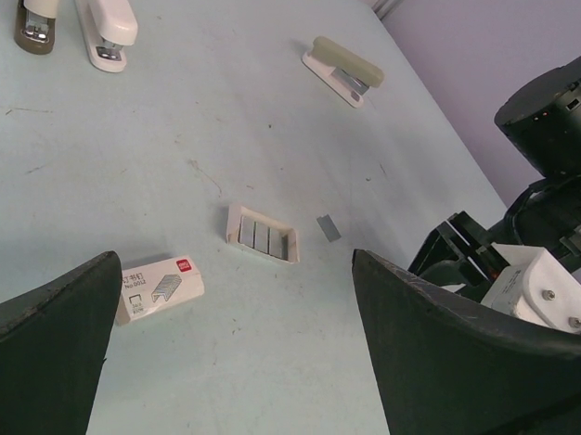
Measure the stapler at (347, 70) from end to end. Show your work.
Actual span: about 10.1 cm
Edges: (314, 41), (368, 89)
Span in pixels = sqrt((368 - 314)^2 + (89 - 41)^2) = 72 px
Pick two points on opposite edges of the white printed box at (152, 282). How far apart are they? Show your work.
Actual span: about 2.8 cm
Edges: (146, 266), (163, 309)
Span in pixels = sqrt((163 - 146)^2 + (309 - 266)^2) = 46 px
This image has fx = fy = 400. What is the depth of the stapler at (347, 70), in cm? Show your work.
Depth = focal length * actual span / span in pixels = 400 * 10.1 / 72 = 56.1 cm
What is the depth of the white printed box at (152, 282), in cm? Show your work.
Depth = focal length * actual span / span in pixels = 400 * 2.8 / 46 = 24.3 cm
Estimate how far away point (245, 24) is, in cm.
50.9
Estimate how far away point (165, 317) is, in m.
0.253
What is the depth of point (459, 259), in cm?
28.9
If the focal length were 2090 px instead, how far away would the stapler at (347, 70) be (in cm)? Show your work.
Depth = focal length * actual span / span in pixels = 2090 * 10.1 / 72 = 293.2 cm
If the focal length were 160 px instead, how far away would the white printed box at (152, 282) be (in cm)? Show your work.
Depth = focal length * actual span / span in pixels = 160 * 2.8 / 46 = 9.7 cm
